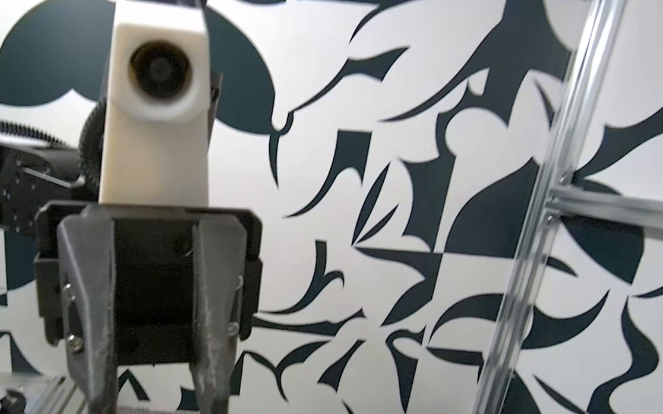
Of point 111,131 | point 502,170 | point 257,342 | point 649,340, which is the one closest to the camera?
point 111,131

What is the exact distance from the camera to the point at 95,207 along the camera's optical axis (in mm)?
154

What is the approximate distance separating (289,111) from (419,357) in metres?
0.489

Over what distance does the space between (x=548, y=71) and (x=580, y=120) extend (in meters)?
0.088

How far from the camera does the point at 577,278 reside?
725 mm

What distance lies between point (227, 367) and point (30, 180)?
223 mm

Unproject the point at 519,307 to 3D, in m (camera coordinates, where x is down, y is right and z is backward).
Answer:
(0.173, 0.319, -0.796)

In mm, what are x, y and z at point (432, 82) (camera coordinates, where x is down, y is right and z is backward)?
(-178, 146, -720)

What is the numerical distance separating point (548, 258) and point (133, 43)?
0.788m

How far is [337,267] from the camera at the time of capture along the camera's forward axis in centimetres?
72.5

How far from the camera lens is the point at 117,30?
0.124m

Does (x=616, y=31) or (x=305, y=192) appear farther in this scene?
(x=616, y=31)

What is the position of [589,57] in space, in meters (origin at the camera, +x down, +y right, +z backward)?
(-0.203, 0.372, -0.757)

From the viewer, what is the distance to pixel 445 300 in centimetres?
78.7

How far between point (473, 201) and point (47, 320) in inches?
28.17

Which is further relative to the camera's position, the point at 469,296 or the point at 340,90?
the point at 469,296

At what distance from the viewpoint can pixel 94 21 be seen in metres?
0.565

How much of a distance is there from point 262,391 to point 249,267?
619mm

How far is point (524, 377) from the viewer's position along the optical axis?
0.781m

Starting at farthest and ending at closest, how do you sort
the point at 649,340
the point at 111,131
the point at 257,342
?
the point at 257,342, the point at 649,340, the point at 111,131

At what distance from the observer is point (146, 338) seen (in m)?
0.162

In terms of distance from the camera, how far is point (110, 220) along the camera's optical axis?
142 mm

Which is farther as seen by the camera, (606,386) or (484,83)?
(484,83)
